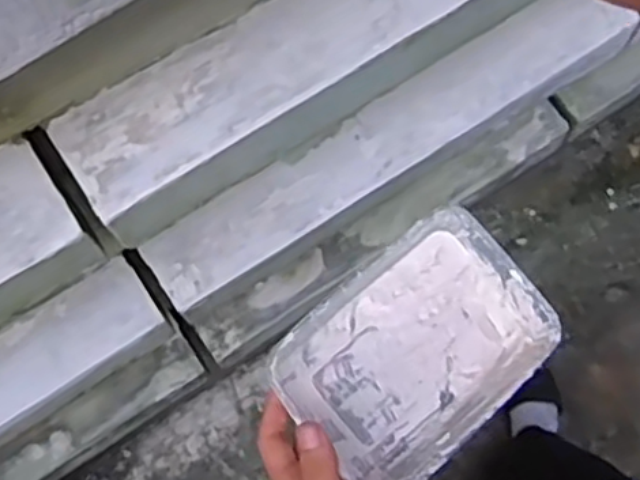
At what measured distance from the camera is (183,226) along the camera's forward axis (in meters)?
0.86

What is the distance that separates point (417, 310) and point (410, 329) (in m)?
0.01

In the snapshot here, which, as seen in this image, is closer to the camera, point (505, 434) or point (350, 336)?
point (350, 336)

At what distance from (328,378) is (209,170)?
18.8 centimetres

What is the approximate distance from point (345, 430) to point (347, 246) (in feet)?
2.13

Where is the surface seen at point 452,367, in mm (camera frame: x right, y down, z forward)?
(86, 83, 527)

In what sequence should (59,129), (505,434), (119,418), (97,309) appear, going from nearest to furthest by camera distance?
(59,129) < (97,309) < (119,418) < (505,434)

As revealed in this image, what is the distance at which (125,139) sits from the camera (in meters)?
0.59

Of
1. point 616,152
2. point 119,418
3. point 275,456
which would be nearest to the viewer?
point 275,456

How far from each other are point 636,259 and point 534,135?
59.8cm

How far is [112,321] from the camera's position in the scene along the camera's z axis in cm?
84.7

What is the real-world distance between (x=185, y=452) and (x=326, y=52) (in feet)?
3.65

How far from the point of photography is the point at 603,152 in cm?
171.3

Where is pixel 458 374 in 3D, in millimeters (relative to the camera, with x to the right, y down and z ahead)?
(89, 87, 526)

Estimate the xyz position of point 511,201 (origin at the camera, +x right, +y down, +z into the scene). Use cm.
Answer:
(40.1, -8.0, 171.7)

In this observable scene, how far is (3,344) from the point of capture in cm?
83.1

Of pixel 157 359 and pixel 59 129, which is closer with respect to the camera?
pixel 59 129

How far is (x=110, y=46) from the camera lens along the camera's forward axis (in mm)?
579

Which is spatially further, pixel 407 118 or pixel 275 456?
pixel 407 118

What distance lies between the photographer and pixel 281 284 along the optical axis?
1.12m

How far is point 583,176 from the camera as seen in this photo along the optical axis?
1710 millimetres

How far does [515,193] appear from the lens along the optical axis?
1715mm

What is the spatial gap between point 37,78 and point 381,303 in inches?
10.72
